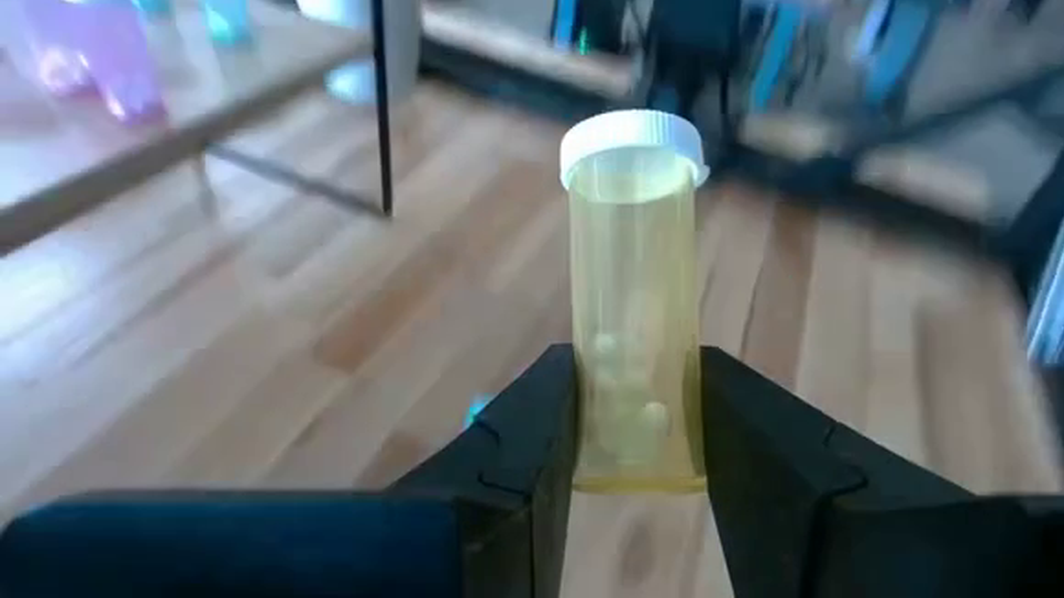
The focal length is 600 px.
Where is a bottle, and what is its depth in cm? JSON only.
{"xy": [633, 166], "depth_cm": 10.1}
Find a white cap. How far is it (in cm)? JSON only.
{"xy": [626, 129], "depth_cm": 10.3}
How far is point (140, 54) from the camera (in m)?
0.261
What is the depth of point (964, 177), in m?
0.645
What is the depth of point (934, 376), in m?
0.439
